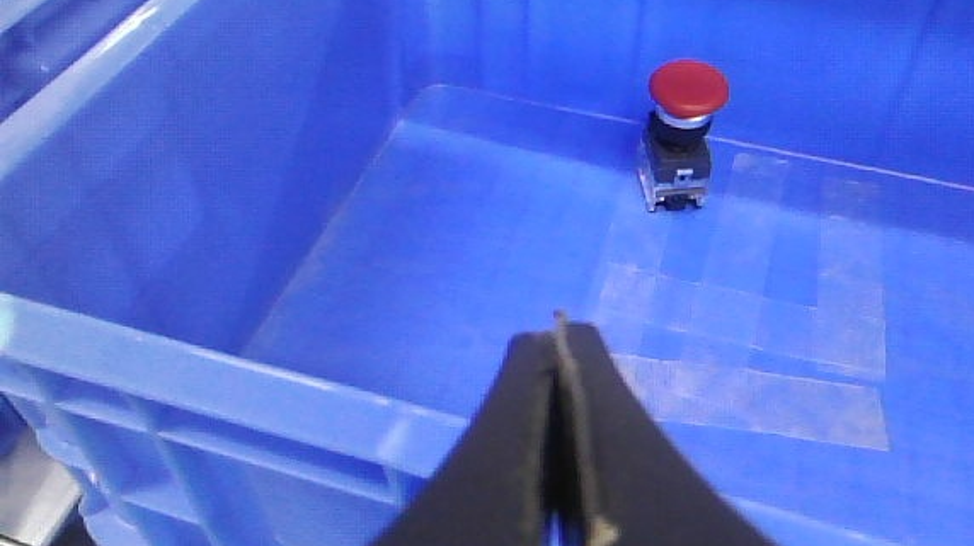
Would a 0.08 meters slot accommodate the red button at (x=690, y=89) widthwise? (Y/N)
Y

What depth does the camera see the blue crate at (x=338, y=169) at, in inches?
16.1 inches or so.

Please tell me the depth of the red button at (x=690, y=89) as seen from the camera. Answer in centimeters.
Approximately 37.9 centimeters.

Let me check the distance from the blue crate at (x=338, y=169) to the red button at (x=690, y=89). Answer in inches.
6.9 inches

